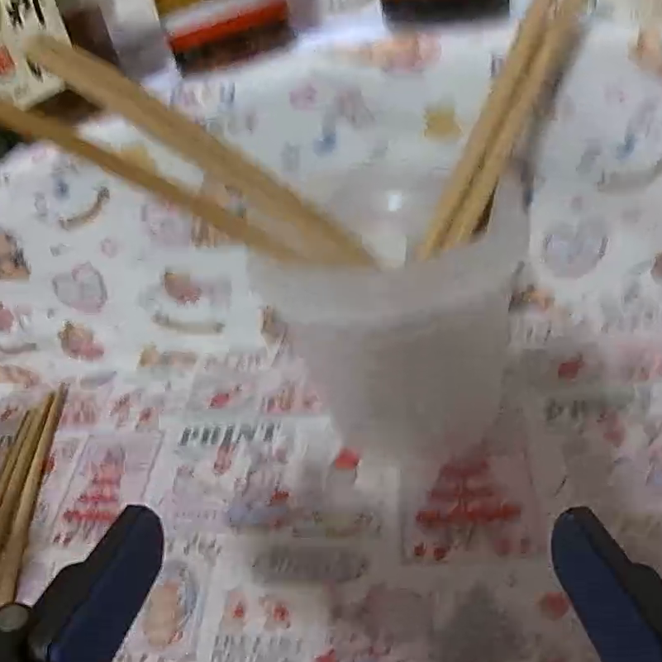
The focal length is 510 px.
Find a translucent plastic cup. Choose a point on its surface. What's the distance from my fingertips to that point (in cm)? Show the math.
Where the fingertips would meet: pixel (362, 509), depth ≈ 12.9 cm
Translucent plastic cup: pixel (405, 350), depth ≈ 14.9 cm
Forward = object depth - fingertip depth = 14.9 - 12.9 = 2.0 cm
Right of the fingertips ≈ 1.3 cm
Down from the fingertips ≈ -4.2 cm
Distance = sqrt(forward^2 + right^2 + down^2) = sqrt(2.0^2 + 1.3^2 + (-4.2)^2) = 4.8 cm
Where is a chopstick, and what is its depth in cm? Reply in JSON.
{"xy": [93, 78], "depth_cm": 13.4}
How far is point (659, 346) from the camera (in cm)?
22.0
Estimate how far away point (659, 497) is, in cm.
16.7
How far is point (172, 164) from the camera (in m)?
0.197
